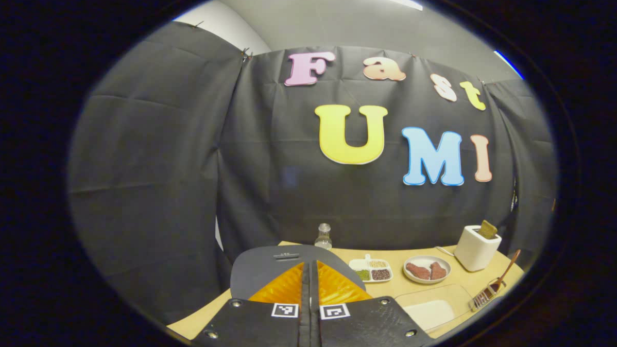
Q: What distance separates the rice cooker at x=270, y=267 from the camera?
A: 226 mm
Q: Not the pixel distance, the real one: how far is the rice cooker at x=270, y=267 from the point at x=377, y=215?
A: 627 mm
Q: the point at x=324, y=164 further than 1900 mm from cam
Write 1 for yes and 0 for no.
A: 0
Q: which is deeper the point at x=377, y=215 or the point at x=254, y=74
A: the point at x=254, y=74
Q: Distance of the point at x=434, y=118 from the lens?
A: 656 mm
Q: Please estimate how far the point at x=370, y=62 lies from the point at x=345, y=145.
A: 674 mm
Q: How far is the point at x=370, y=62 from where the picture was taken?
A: 745 mm
